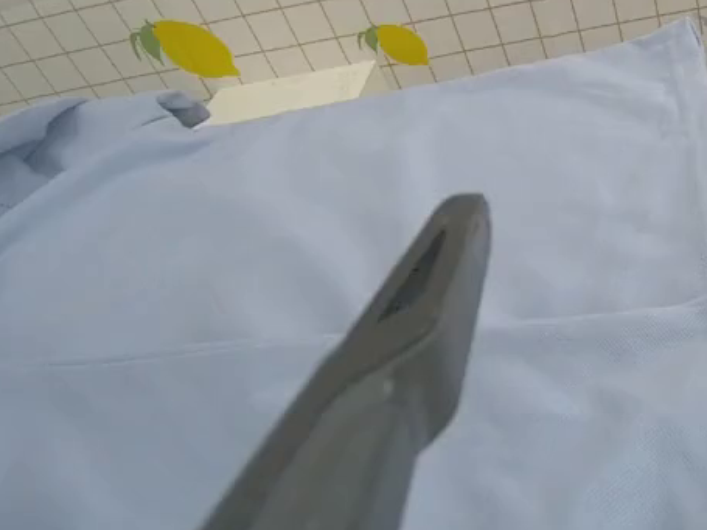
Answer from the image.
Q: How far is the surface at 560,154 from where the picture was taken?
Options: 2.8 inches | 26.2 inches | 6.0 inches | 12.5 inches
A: 12.5 inches
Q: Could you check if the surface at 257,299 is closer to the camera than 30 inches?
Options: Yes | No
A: Yes
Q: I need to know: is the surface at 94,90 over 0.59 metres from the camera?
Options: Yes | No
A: Yes
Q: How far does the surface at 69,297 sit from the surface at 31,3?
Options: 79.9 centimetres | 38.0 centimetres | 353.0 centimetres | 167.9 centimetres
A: 79.9 centimetres
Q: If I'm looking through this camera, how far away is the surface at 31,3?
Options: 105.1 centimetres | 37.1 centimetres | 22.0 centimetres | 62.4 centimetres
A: 105.1 centimetres
